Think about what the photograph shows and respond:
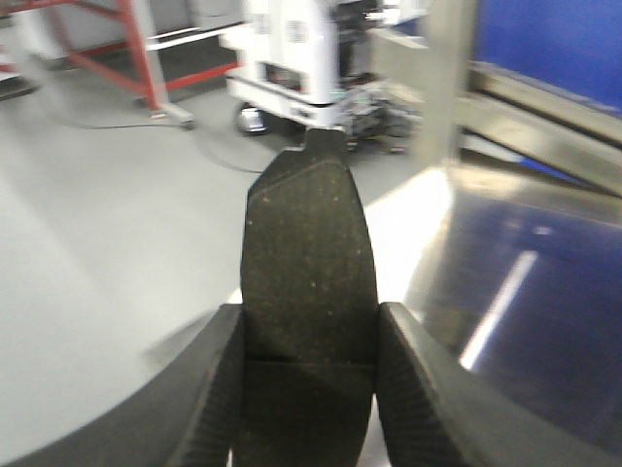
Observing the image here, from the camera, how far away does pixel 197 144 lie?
2.570 meters

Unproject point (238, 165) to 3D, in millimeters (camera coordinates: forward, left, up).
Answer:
(2355, 352, 262)

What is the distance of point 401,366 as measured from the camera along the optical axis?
0.311 feet

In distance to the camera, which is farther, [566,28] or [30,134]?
[30,134]

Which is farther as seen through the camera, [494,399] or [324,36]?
[324,36]

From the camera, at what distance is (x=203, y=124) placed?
278.5cm

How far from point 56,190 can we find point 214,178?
737 mm

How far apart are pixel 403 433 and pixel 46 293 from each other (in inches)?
72.75

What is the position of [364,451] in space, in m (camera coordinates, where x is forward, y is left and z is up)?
(0.344, -0.039, -0.166)

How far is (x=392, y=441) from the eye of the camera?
10.2 cm

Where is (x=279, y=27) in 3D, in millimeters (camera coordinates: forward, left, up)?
(2042, 131, 813)

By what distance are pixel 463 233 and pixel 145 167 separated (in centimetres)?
212.0

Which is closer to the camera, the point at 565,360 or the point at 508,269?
the point at 565,360

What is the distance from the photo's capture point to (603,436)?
34.2cm

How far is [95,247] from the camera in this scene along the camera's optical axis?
1.878 meters

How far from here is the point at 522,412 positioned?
0.074m

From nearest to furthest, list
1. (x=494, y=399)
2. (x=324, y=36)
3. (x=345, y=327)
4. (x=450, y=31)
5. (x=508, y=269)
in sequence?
(x=494, y=399) → (x=345, y=327) → (x=508, y=269) → (x=450, y=31) → (x=324, y=36)

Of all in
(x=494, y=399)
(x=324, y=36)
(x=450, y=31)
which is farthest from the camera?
(x=324, y=36)

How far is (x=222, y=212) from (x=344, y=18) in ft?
3.134

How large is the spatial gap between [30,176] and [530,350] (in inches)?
100.13

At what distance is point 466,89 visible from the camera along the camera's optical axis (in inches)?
26.61

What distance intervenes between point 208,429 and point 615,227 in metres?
0.583

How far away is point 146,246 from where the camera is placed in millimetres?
1861
